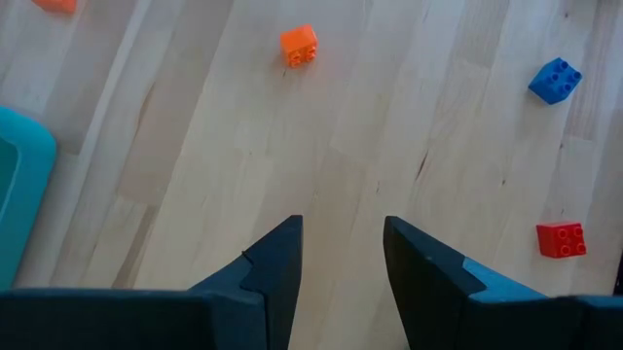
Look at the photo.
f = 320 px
If a scanner moves across this frame right to left, which of the small red block seen at (561, 234) or the small orange block seen at (299, 42) gets scanned earlier?
=> the small red block
If a tool must reach the small orange block seen at (299, 42) from the side not facing the small red block seen at (561, 234), is that left or right, from the camera's view?
=> left
If pixels are streamed from the bottom row upward, does the small orange block seen at (299, 42) arrive before the small red block seen at (561, 234)?
=> no
